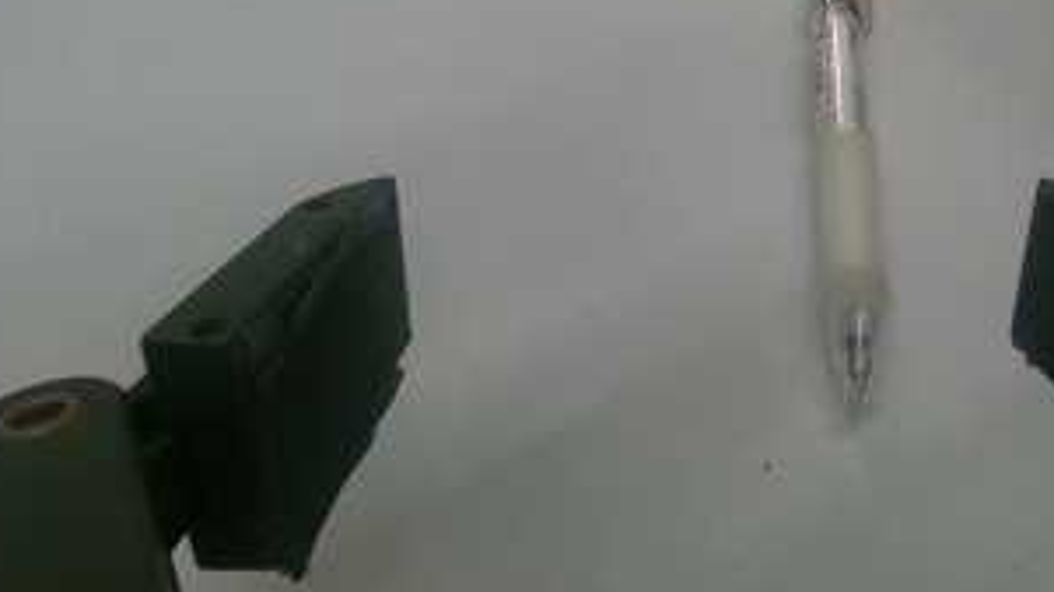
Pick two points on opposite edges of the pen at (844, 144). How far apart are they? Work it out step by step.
Physical size ≈ 1.1 cm
Edge pixels: (813, 146), (872, 143)
Apparent size = sqrt((872 - 813)^2 + (146 - 143)^2) = 59 px
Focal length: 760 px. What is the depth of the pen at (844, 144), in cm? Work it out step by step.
Distance = focal length * physical size / apparent size = 760 * 1.1 / 59 = 14.2 cm
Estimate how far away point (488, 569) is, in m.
0.108
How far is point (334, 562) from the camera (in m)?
0.106
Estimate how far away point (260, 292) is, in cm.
6.8
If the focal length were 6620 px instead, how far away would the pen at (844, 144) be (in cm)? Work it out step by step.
Distance = focal length * physical size / apparent size = 6620 * 1.1 / 59 = 123.4 cm
